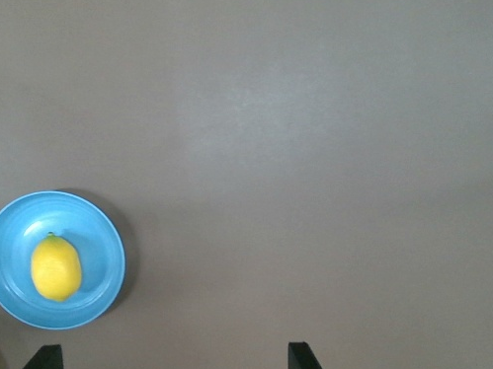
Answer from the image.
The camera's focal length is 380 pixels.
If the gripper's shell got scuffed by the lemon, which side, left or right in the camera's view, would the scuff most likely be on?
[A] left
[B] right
[A] left
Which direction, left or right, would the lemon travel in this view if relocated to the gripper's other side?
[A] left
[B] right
[B] right
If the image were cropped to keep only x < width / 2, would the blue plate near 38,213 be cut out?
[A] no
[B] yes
[A] no
